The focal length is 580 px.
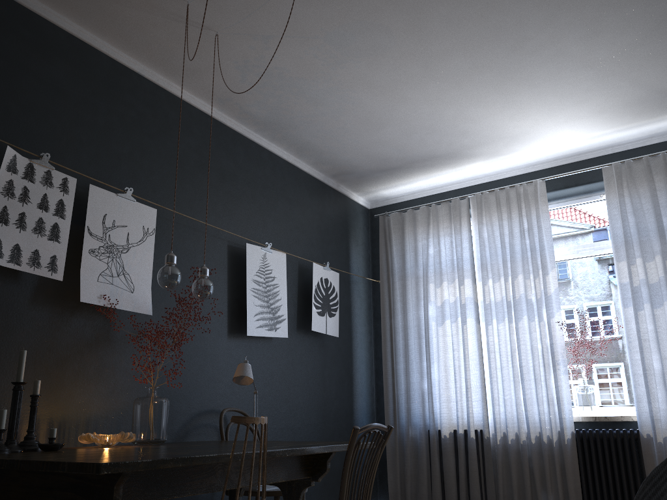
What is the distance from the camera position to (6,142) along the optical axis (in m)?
2.72

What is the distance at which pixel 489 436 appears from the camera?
4646 millimetres

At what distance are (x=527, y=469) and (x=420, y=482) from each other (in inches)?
36.5

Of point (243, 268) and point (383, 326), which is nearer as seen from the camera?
point (243, 268)

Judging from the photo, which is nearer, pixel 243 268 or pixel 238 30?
pixel 238 30

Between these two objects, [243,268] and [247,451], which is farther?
[243,268]

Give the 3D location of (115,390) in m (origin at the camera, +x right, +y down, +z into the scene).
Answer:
(-1.18, 0.71, 3.13)

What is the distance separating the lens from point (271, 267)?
4.32 metres

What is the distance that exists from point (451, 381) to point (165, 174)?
2941 mm

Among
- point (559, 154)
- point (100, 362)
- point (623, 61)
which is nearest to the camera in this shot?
point (100, 362)

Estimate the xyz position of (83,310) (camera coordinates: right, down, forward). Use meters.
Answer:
(-1.32, 0.27, 3.05)

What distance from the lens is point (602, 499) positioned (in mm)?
4239

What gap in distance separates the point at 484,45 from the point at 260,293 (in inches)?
86.9

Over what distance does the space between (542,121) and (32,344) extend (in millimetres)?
3733

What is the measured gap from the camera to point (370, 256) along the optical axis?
5.87 meters

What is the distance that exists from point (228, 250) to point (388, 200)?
2.29 metres

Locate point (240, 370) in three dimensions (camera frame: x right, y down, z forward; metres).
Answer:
(-0.51, 0.61, 3.20)

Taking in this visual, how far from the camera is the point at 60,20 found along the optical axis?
3180mm

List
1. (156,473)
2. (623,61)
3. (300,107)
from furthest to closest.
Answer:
(300,107) > (623,61) > (156,473)

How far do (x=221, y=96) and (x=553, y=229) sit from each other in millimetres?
3096

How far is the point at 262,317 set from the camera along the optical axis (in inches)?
163

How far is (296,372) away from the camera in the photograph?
14.8 feet

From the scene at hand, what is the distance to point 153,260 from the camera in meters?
3.49
